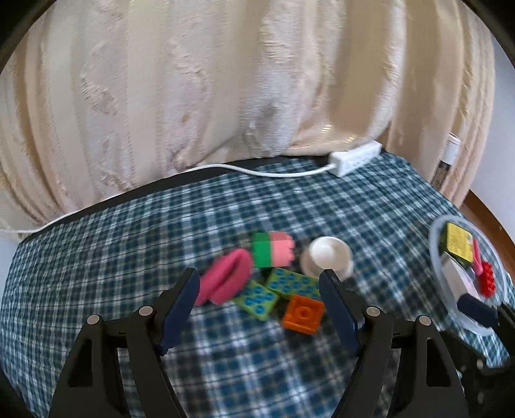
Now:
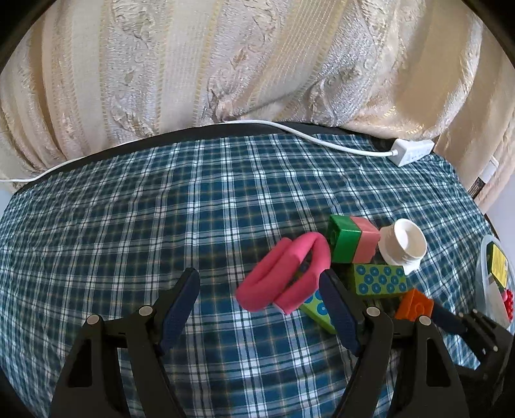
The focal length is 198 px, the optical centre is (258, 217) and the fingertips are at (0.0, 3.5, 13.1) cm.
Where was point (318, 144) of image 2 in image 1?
[260, 176]
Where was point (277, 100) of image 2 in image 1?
[223, 144]
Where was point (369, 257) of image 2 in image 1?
[285, 260]
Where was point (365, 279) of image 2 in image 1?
[280, 279]
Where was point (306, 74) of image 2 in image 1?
[236, 121]
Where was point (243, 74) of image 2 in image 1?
[191, 130]
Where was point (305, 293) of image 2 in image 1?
[232, 291]
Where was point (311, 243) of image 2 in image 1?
[235, 256]
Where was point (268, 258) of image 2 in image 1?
[208, 270]
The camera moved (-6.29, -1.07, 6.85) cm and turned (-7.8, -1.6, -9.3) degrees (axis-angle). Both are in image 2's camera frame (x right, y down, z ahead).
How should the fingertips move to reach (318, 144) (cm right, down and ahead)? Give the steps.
Same point in image 1: (260, 176)
Lens distortion: too large to triangulate
Estimated depth ≈ 29.0 cm
Right of the camera ≈ 9.6 cm
Down from the camera ≈ -11.6 cm
From the fingertips = (right, down, depth) - fingertips = (9.6, -11.6, 29.0) - (0.0, 3.5, 13.1) = (9.6, -15.1, 15.9) cm
Between the fingers? no
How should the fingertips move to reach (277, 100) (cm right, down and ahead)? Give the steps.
Same point in image 1: (223, 144)
Lens distortion: too large to triangulate
Estimated depth ≈ 27.3 cm
Right of the camera ≈ 3.1 cm
Down from the camera ≈ -18.6 cm
From the fingertips = (right, down, depth) - fingertips = (3.1, -18.6, 27.3) - (0.0, 3.5, 13.1) = (3.1, -22.1, 14.2) cm
Between the fingers? no
